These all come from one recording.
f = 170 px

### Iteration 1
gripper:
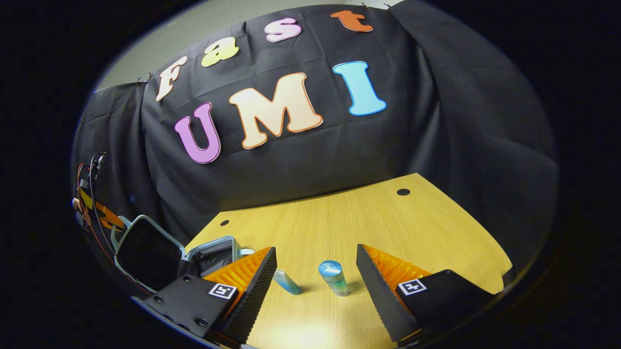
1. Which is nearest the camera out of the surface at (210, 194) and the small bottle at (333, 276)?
The small bottle at (333, 276)
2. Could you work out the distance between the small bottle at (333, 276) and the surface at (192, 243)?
77.1 cm
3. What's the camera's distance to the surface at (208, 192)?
80.0 cm

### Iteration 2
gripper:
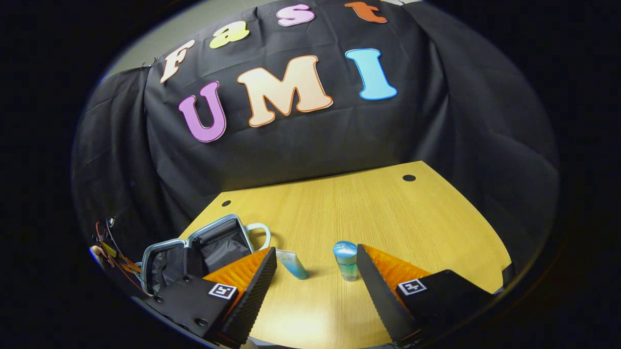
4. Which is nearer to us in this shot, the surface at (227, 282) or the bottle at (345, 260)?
The surface at (227, 282)
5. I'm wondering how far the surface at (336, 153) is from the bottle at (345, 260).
54.7 cm
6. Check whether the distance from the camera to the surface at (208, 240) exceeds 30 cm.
Yes
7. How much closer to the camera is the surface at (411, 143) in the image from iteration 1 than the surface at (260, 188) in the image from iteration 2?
14.7 cm
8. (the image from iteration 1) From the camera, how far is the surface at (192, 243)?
59.1 cm
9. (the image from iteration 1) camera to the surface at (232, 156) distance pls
70.8 cm
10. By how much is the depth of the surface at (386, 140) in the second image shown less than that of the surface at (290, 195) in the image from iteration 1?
10.2 cm
